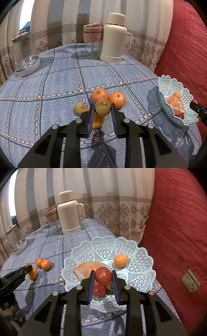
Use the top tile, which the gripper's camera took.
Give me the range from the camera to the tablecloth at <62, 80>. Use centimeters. 22.9 centimeters
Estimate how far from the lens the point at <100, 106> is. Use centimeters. 11.1 centimeters
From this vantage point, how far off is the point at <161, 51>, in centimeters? 76.2 centimeters
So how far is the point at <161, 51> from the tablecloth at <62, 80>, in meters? 1.123 meters
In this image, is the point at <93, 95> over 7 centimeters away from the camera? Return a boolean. True
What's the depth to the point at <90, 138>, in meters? 0.122 meters
